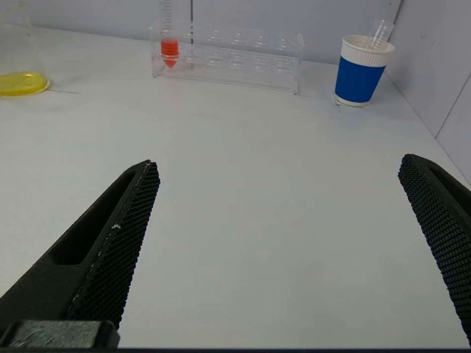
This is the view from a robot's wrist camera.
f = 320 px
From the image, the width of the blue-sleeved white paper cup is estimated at 6.3 centimetres.
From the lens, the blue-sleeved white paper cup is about 45.4 centimetres away.
